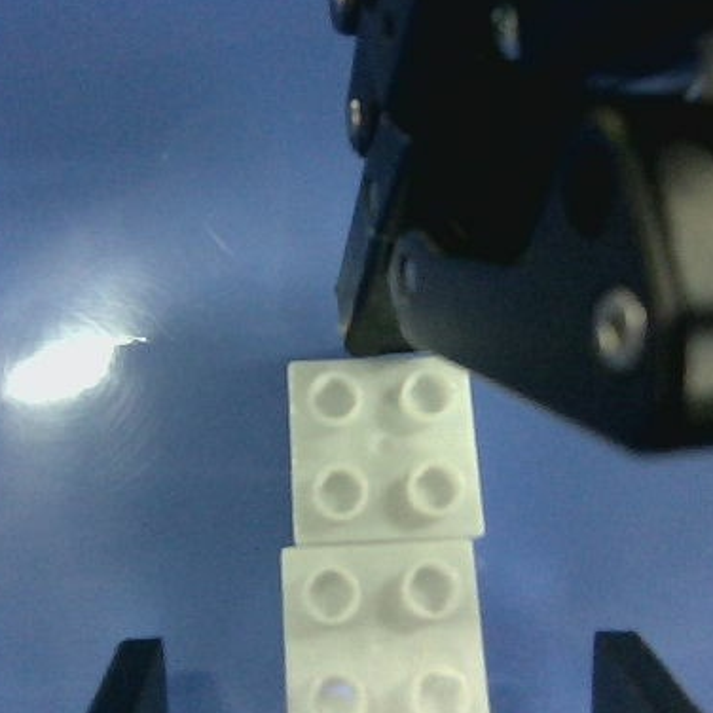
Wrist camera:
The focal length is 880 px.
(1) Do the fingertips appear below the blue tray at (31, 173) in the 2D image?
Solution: yes
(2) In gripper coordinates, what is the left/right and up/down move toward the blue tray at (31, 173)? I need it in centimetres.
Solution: 7.3 centimetres to the left, 9.3 centimetres up
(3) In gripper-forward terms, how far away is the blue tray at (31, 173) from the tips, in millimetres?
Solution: 43 millimetres
